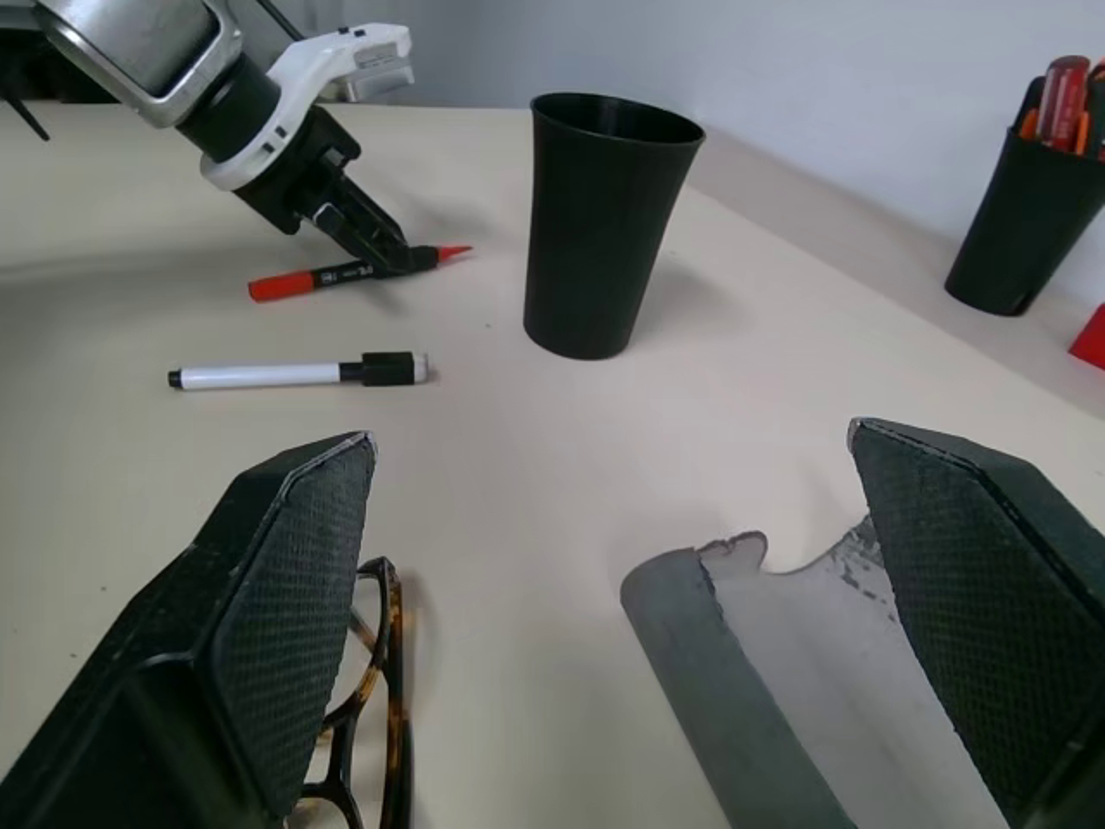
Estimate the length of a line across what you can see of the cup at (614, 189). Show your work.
Physical size ≈ 13.0 cm
Opposite edges: (609, 357), (618, 98)
Apparent size = √((618 - 609)² + (357 - 98)²) = 259 px
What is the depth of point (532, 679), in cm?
20.7
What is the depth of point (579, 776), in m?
0.19
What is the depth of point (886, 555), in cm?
9.1
